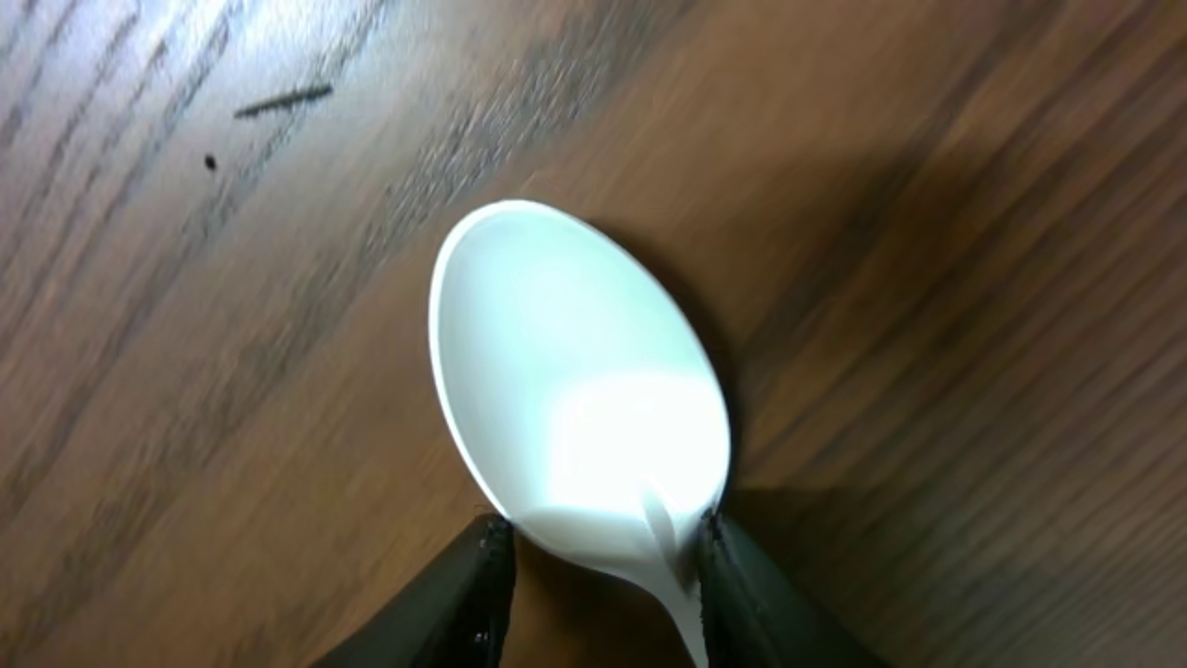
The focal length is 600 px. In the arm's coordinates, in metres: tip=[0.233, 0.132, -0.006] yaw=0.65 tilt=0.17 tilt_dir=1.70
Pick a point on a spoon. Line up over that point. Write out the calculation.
Spoon: pixel (579, 392)
Spot straight below the gripper: (589, 531)
Error right in the image ~ -0.001 m
Error up in the image ~ 0.023 m
Image right, in the arm's axes = (cos(yaw), sin(yaw)) = (cos(0.65), sin(0.65)) = (0.796, 0.605)
Image up, in the arm's axes = (-sin(yaw), cos(yaw)) = (-0.605, 0.796)
Move = error right * image right + error up * image up = -0.001 * (0.796, 0.605) + 0.023 * (-0.605, 0.796) = (-0.015, 0.018) m
New position = tip + move = (0.233, 0.132) + (-0.015, 0.018) = (0.218, 0.150) m
Length of the move = sqrt((-0.015)**2 + 0.018**2) = 0.023 m
Lined up before moving (within 0.02 m)? 0.023 >= 0.02, so no
